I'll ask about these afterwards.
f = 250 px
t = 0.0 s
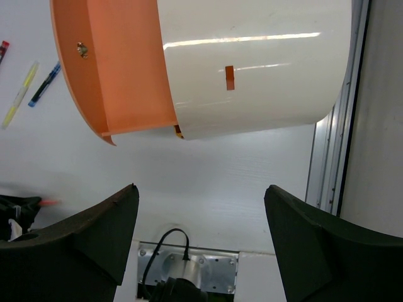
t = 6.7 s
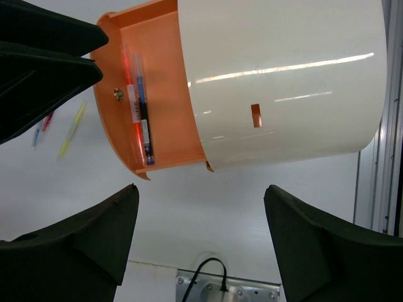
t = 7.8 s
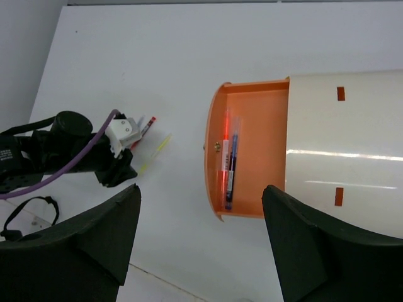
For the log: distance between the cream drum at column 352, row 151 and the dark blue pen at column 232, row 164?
163 mm
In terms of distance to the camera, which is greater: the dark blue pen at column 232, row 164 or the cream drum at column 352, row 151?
the dark blue pen
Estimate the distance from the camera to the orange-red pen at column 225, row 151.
377 mm
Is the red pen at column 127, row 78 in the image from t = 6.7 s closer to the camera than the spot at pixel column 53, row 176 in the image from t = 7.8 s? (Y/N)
Y
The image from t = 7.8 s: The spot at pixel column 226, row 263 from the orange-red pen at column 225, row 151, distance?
286 mm
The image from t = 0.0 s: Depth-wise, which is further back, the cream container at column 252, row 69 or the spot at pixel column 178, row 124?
the spot at pixel column 178, row 124
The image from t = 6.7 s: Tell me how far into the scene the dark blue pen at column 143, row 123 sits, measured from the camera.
310 mm
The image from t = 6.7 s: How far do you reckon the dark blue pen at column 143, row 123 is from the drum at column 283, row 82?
177 mm
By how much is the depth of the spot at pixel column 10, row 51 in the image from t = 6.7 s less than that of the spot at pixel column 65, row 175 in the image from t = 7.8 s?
609 mm
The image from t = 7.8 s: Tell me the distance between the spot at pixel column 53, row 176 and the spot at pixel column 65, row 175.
387 mm
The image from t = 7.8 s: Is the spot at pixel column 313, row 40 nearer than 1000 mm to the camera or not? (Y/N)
Y
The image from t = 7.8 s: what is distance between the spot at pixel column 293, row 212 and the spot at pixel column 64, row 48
965 mm
